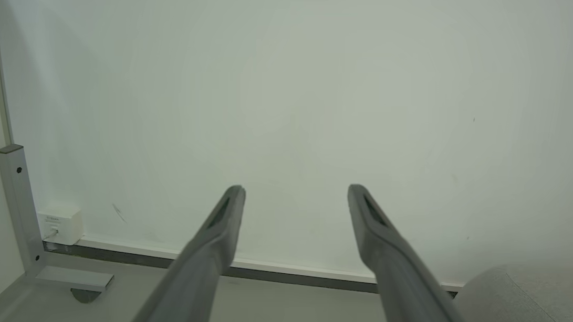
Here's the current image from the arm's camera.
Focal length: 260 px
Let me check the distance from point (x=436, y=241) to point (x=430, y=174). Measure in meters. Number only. 0.235
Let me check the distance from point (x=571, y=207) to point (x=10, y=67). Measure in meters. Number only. 1.582
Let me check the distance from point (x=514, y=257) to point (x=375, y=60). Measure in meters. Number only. 0.806
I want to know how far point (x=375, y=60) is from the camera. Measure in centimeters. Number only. 59.2
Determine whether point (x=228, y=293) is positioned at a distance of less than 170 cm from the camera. Yes.
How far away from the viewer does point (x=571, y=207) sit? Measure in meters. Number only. 0.734
